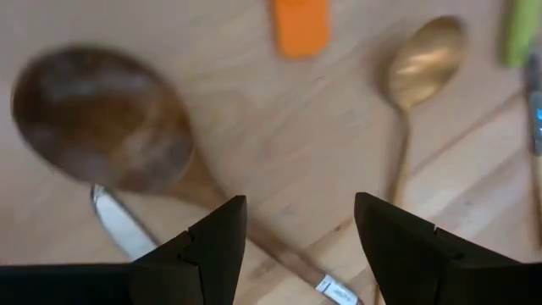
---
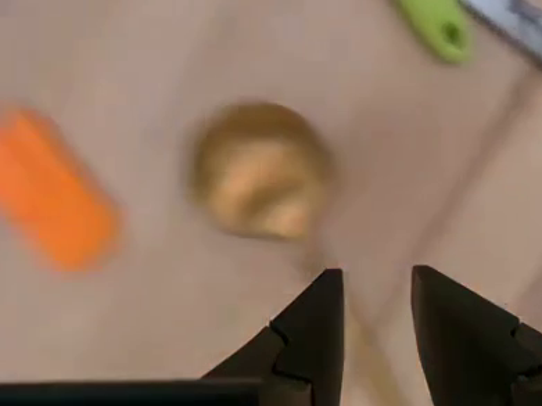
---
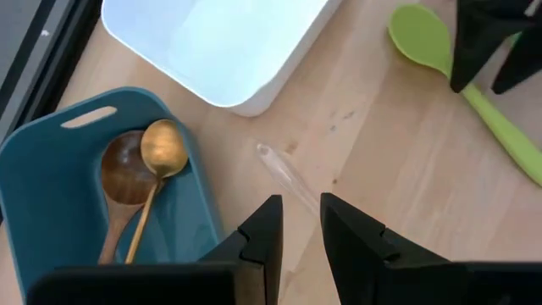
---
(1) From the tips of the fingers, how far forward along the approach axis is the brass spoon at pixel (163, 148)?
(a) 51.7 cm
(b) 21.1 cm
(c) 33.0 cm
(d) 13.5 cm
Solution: d
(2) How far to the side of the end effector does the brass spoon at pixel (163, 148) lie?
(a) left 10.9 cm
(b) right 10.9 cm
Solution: a
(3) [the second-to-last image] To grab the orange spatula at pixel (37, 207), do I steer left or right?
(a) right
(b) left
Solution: b
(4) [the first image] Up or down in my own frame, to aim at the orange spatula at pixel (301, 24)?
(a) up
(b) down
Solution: a
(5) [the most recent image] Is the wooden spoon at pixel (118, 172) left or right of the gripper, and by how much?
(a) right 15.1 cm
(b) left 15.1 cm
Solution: b
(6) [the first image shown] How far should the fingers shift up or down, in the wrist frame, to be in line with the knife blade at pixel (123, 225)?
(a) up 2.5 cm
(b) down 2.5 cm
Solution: b
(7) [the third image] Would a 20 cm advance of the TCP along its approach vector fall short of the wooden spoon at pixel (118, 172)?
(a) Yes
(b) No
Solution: b
